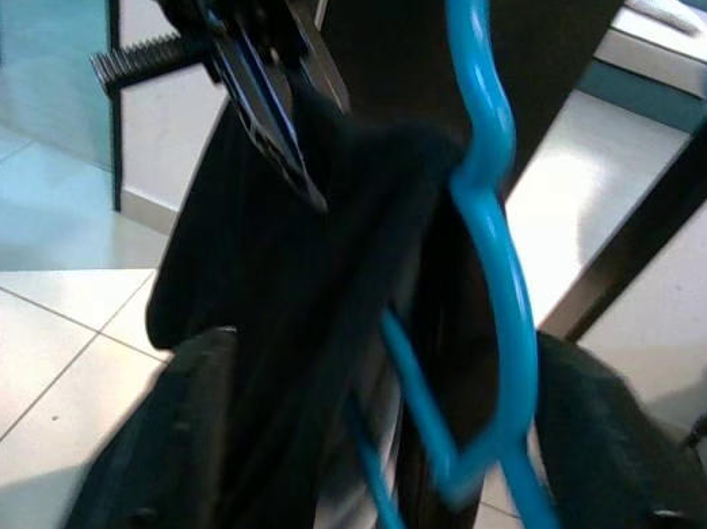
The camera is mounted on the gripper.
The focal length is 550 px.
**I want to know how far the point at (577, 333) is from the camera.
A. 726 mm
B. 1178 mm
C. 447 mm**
B. 1178 mm

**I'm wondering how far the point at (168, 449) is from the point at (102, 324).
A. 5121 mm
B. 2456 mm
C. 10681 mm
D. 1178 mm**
D. 1178 mm

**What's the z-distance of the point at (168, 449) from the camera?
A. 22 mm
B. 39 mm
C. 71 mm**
C. 71 mm

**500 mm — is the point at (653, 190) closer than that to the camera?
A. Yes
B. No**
B. No

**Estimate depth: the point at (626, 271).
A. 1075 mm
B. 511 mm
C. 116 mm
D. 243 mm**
A. 1075 mm

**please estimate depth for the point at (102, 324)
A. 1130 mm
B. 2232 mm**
A. 1130 mm

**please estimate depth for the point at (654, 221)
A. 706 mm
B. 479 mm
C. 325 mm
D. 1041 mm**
D. 1041 mm

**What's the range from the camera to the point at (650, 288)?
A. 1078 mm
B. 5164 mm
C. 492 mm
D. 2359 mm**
A. 1078 mm

